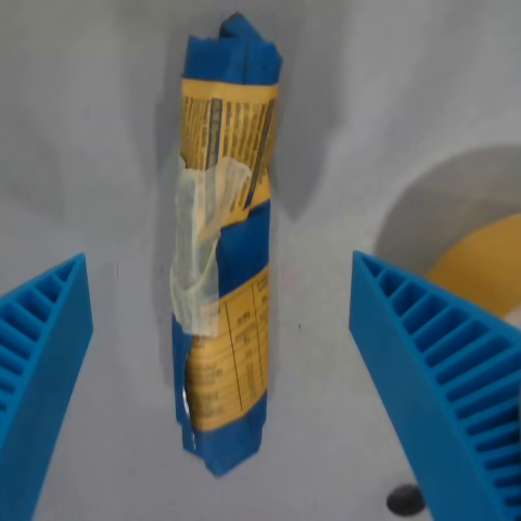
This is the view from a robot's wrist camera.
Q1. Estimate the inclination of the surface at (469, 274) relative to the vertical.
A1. Approx. 3 deg.

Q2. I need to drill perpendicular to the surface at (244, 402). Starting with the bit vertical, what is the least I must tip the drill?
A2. Approx. 44 deg.

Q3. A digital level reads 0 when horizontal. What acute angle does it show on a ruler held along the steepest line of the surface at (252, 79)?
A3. Approx. 9 deg.

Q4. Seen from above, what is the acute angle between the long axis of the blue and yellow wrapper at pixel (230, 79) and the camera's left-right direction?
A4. Approx. 89 deg.

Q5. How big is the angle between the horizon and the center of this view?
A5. Approx. 68 deg.

